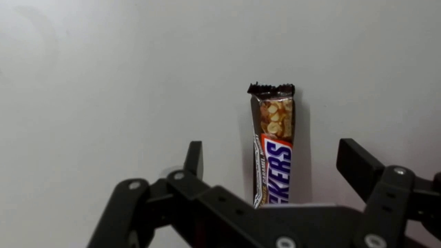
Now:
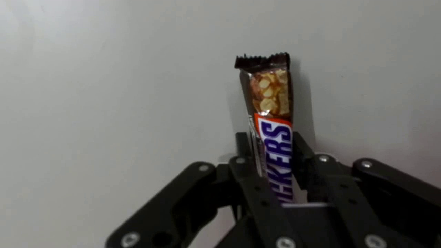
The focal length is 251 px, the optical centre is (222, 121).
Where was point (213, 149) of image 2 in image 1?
[218, 165]
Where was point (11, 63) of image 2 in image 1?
[32, 77]
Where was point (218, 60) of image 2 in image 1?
[227, 84]
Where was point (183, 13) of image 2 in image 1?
[197, 41]
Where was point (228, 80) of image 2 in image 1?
[239, 102]
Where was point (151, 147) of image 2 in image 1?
[160, 161]
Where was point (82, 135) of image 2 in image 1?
[95, 147]
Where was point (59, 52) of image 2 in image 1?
[80, 69]
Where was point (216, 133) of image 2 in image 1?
[222, 151]
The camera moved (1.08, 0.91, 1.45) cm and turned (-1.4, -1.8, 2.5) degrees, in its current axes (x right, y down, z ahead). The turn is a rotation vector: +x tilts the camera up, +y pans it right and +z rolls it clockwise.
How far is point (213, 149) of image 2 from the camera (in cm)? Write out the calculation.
Match in image 1: (218, 165)
Lens distortion: small
With the camera's turn undone = (218, 165) rotated by (1.4, 1.8, -2.5) degrees = (228, 159)
Parallax in x = 228 − 213 = 15 px
Pixels from centre = 228 − 222 = 6 px
Depth = (focal length × move right − pixels from centre × move ahead) ÷ parallax = (251 × 1.08 − 6 × 1.45) ÷ 15 = (271.08 − 8.7) ÷ 15 = 262.38 ÷ 15 = 17.5 cm
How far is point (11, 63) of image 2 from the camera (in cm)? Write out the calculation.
Match in image 1: (32, 77)
Lens distortion: small
With the camera's turn undone = (32, 77) rotated by (1.4, 1.8, -2.5) degrees = (42, 80)
Parallax in x = 42 − 11 = 31 px
Pixels from centre = 42 − 222 = -180 px
Depth = (focal length × move right − pixels from centre × move ahead) ÷ parallax = (251 × 1.08 − (-180) × 1.45) ÷ 31 = (271.08 − (-261)) ÷ 31 = 532.08 ÷ 31 = 17.2 cm
